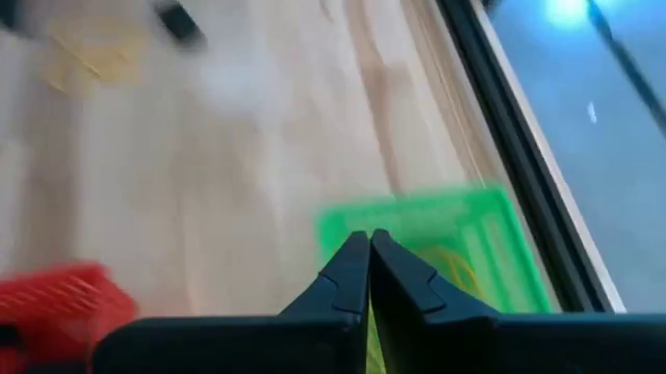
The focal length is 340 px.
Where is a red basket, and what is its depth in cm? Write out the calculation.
Position in the image: (66, 305)
Endpoints: (12, 325), (134, 303)
Apparent span = √((134 - 12)² + (325 - 303)²) = 124 px
Physical span ≈ 7.1 cm
Depth = focal length · physical span / apparent span = 340 · 7.1 / 124 = 19.5 cm
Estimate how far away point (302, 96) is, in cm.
28.2
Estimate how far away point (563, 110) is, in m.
1.373
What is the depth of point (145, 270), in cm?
22.4
